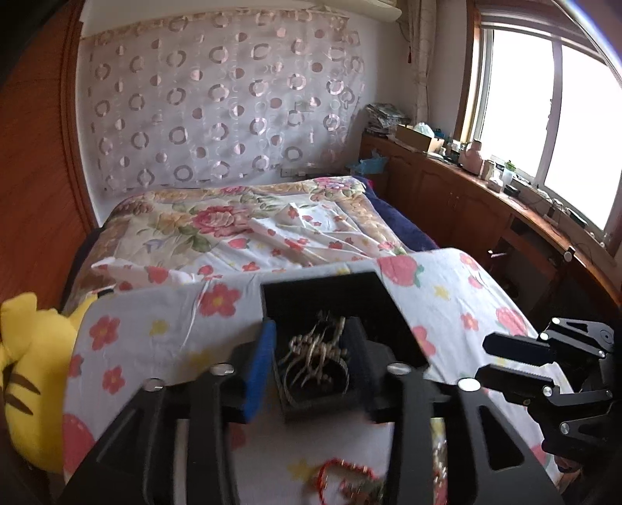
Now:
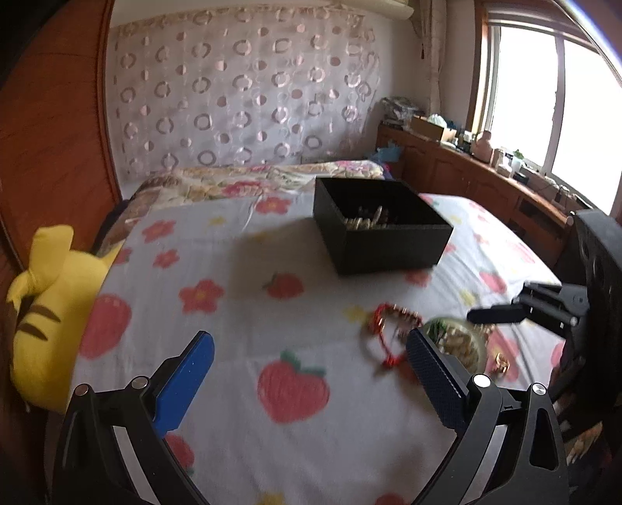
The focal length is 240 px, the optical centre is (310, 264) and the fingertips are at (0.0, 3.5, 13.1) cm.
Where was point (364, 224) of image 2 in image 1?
[319, 351]
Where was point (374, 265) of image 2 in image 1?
[325, 413]
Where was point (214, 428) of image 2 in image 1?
out of view
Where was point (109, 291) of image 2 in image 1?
[72, 410]
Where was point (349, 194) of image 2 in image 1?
[305, 295]
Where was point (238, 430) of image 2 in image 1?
out of view
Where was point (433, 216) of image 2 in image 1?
[404, 329]
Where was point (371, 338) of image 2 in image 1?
[313, 494]
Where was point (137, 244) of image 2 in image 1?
[87, 350]
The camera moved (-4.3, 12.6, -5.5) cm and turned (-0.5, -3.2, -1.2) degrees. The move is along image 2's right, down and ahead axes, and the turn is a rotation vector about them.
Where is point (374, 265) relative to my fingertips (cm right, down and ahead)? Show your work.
Same point in image 1: (325, 413)
Lens distortion: too large to triangulate
Depth ≈ 22.9 cm
Right of the camera = (x - centre x) × depth / focal length = (374 - 310) × 22.9 / 240 = 6.1 cm
Down from the camera = (y - centre y) × depth / focal length = (265 - 264) × 22.9 / 240 = 0.1 cm
Offset = (right, down, depth) - fingertips = (6.1, 0.1, 22.9) - (0.0, 3.5, 13.1) = (6.1, -3.4, 9.8) cm
Between the fingers? no
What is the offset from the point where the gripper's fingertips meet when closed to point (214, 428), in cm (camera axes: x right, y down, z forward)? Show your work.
Same point in image 1: out of view, so can't triangulate
Depth ≈ 11.7 cm
Right of the camera ≈ -6.1 cm
Down from the camera ≈ 10.4 cm
Offset = (right, down, depth) - fingertips = (-6.1, 10.4, 11.7) - (0.0, 3.5, 13.1) = (-6.1, 6.9, -1.4) cm
Between the fingers? no
